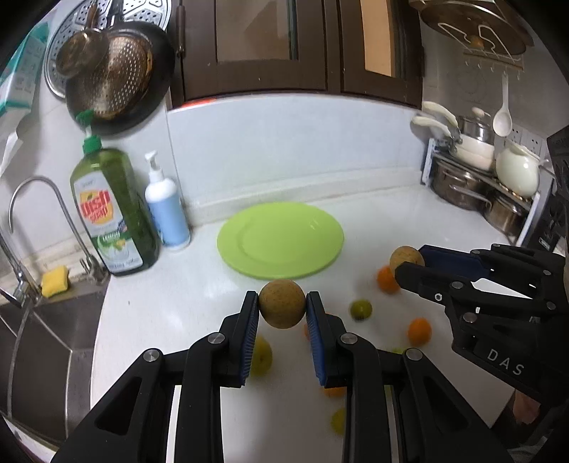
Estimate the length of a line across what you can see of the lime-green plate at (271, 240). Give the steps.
Physical size ≈ 21.5 cm
Edges: (217, 243), (343, 238)
Apparent size = √((343 − 217)² + (243 − 238)²) = 126 px
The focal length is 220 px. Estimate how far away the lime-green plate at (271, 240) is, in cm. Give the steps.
Distance = focal length × physical size / apparent size = 220 × 21.5 / 126 = 37.5 cm
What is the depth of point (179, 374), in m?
0.065
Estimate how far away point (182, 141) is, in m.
0.350
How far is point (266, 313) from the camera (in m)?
0.110
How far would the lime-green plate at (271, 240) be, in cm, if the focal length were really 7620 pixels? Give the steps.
Distance = focal length × physical size / apparent size = 7620 × 21.5 / 126 = 1300.2 cm
